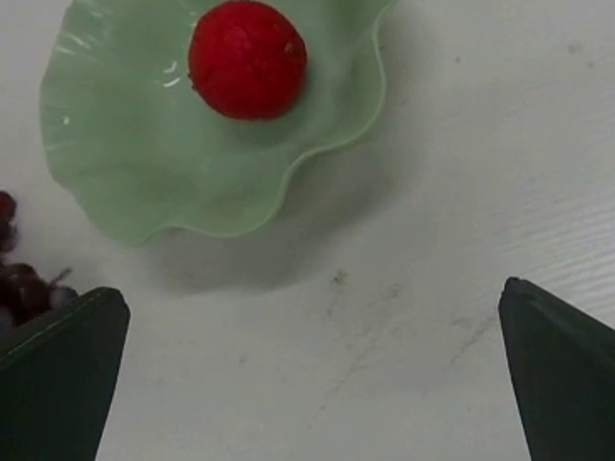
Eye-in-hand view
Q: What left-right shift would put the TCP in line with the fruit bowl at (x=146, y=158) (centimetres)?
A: 10.9 cm left.
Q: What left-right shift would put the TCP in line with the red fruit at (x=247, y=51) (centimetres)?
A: 3.9 cm left.
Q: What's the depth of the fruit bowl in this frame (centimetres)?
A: 40.8 cm.
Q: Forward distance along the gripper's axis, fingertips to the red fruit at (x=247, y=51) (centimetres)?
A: 20.9 cm.
